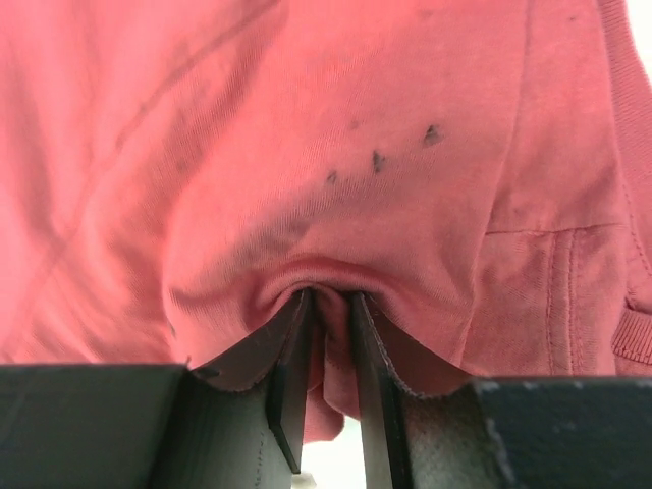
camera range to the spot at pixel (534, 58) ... 13 cm
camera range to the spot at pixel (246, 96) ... 14 cm
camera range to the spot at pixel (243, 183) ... 15 cm
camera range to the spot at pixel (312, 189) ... 14 cm
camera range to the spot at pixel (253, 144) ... 14 cm
